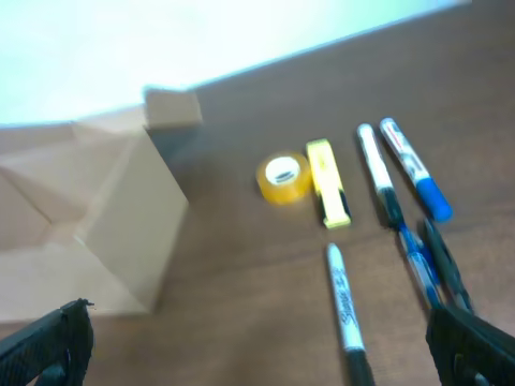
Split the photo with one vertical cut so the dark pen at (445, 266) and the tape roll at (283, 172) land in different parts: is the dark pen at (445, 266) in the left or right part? right
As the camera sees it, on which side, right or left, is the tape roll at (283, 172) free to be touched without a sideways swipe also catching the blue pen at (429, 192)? left
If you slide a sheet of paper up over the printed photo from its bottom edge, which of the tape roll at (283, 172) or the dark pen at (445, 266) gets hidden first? the dark pen
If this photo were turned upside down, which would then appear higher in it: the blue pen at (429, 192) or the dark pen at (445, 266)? the dark pen
